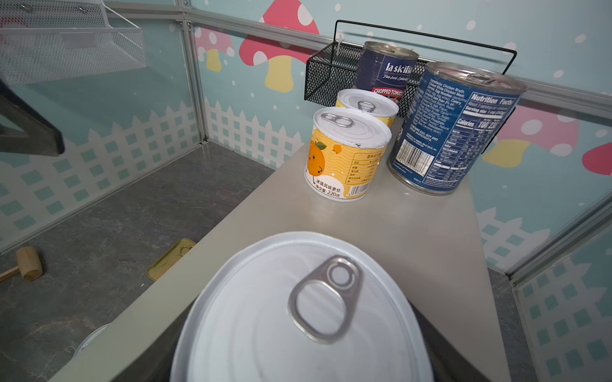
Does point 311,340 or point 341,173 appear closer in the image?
point 311,340

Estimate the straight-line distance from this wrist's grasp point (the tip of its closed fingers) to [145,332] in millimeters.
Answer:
89

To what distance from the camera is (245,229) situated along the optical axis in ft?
0.570

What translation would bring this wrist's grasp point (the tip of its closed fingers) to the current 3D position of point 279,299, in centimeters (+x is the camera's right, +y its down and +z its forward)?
(-0.6, -1.3, -2.0)

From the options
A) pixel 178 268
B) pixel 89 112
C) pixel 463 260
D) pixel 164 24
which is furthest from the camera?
pixel 164 24

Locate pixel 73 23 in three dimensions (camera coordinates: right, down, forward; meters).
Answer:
(-0.517, -0.340, 0.485)

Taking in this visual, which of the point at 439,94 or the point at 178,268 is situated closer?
the point at 178,268

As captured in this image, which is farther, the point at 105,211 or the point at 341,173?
the point at 105,211

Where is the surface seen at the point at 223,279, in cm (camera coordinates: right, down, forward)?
(-2.9, 3.4, 8.0)

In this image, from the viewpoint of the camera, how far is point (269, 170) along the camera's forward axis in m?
0.823

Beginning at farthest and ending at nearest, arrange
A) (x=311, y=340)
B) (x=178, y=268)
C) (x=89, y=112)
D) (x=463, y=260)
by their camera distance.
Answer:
1. (x=89, y=112)
2. (x=463, y=260)
3. (x=178, y=268)
4. (x=311, y=340)

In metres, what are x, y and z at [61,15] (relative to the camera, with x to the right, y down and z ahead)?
(-0.524, -0.343, 0.465)

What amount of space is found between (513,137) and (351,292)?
0.637m

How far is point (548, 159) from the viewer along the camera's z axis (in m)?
0.478

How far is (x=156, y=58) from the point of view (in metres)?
0.689

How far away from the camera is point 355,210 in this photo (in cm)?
20.9

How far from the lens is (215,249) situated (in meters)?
0.157

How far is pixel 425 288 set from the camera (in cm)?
15.8

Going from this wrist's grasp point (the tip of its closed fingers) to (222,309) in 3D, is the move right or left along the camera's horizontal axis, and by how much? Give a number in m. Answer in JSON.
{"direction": "left", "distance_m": 0.025}

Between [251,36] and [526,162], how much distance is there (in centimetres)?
79.2

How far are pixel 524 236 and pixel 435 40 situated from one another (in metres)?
0.535

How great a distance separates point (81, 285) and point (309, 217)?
554mm

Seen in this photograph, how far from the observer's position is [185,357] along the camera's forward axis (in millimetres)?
63

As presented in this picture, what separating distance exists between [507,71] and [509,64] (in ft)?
0.180

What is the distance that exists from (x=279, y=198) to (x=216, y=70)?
753 mm

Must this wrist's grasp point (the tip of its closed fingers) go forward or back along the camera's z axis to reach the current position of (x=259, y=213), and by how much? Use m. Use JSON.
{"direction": "forward", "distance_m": 0.094}

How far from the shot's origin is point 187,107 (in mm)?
856
